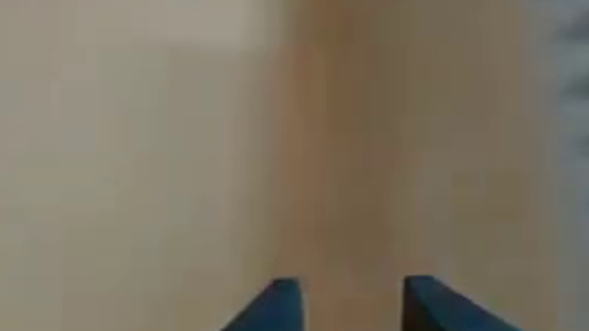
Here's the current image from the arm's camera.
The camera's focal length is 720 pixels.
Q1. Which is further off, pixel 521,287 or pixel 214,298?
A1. pixel 521,287

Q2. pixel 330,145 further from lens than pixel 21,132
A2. yes

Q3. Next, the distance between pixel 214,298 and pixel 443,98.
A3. 7.8 centimeters

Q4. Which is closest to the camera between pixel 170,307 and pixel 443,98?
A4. pixel 170,307

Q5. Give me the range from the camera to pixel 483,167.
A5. 18.8 centimeters

